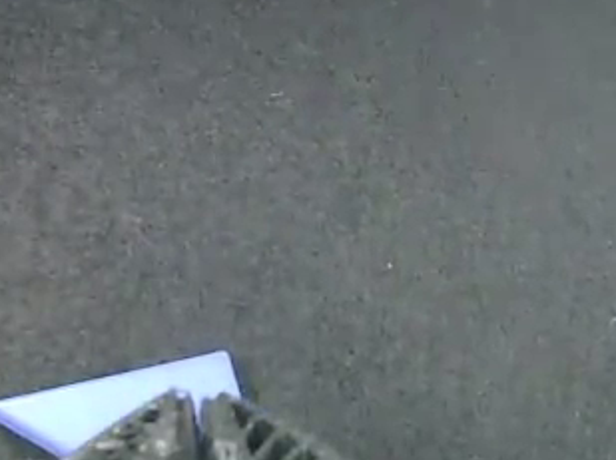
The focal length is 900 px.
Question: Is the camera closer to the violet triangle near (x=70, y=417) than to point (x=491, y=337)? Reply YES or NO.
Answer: YES

